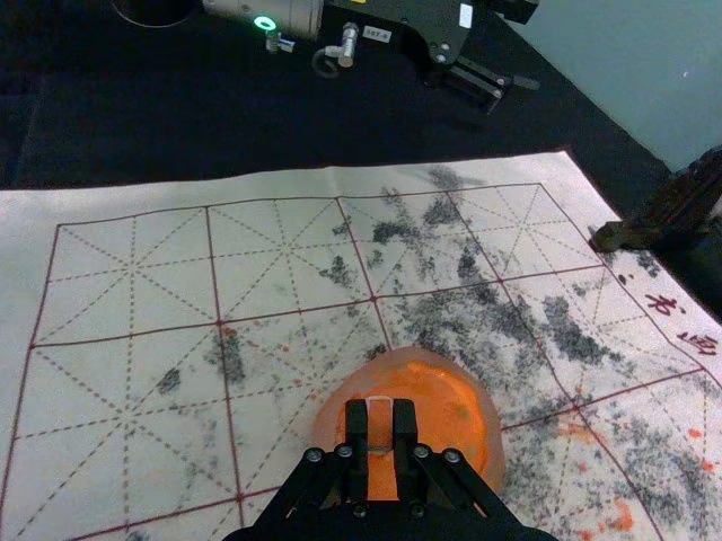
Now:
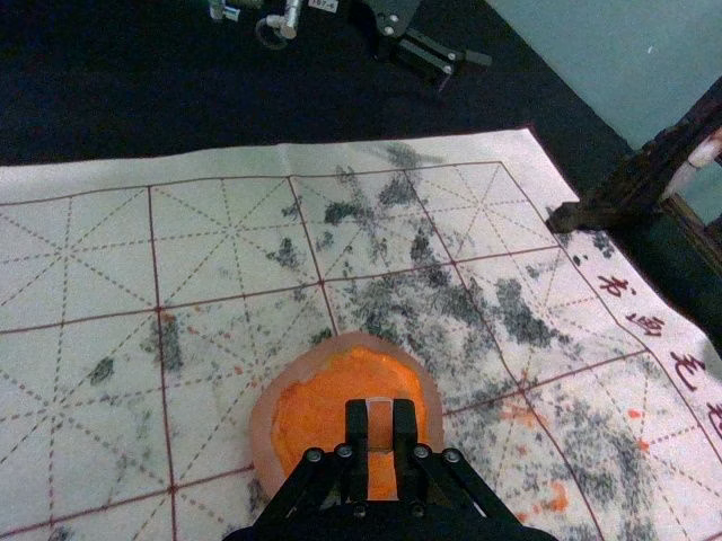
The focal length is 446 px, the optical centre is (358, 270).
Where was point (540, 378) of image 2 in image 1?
[595, 395]
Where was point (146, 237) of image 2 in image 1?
[205, 254]
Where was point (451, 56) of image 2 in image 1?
[500, 82]
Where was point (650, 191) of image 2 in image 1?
[695, 211]
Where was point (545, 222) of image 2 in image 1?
[588, 242]
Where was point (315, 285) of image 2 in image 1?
[367, 302]
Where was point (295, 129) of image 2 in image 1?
[340, 152]
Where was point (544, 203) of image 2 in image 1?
[586, 223]
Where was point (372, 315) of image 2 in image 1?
[424, 330]
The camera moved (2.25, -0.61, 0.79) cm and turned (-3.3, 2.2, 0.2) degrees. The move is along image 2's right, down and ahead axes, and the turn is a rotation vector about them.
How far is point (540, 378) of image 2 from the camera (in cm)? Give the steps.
Same point in image 1: (595, 395)
Lens distortion: small
Without the rotation = (595, 395) rotated by (3.3, -2.2, -0.2) degrees = (571, 365)
Shift in x = 571 - 540 = 31 px
Pixels from centre = 571 - 358 = 213 px
Depth = (focal length · move right - pixels from centre · move ahead) / shift = (446 · 2.25 - 213 · 0.79) / 31 = (1003.5 - 168.27) / 31 = 835.23 / 31 = 26.9 cm
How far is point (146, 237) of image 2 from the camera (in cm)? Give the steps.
Same point in image 1: (205, 254)
Lens distortion: small
Without the rotation = (205, 254) rotated by (3.3, -2.2, -0.2) degrees = (185, 228)
Shift in x = 185 - 146 = 39 px
Pixels from centre = 185 - 358 = -173 px
Depth = (focal length · move right - pixels from centre · move ahead) / shift = (446 · 2.25 - (-173) · 0.79) / 39 = (1003.5 - (-136.67)) / 39 = 1140.17 / 39 = 29.2 cm
